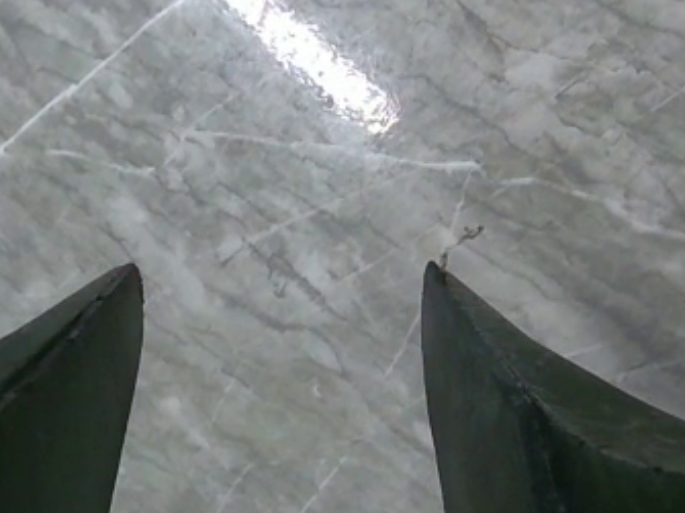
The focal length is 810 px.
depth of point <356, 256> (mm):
236
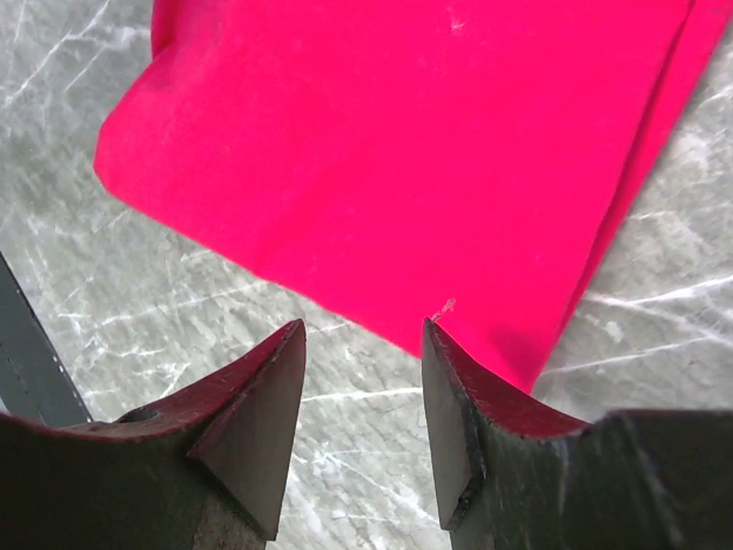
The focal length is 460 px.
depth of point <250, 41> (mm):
215
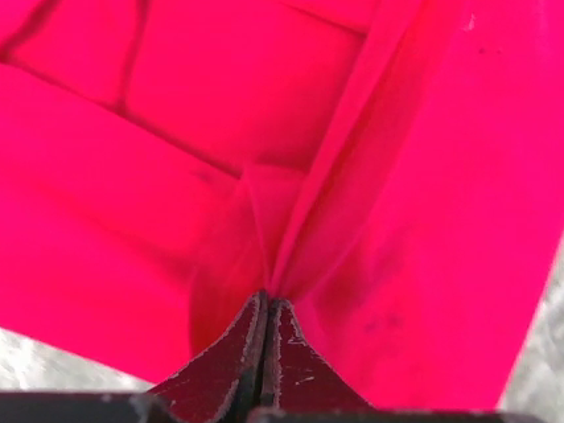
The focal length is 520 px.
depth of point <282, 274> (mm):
152
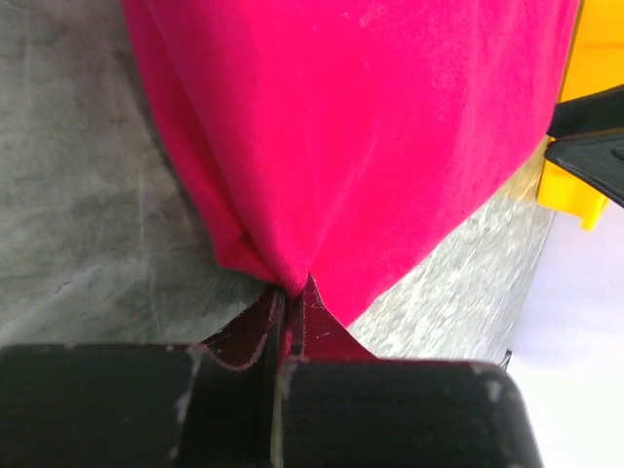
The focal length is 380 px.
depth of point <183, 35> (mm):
87
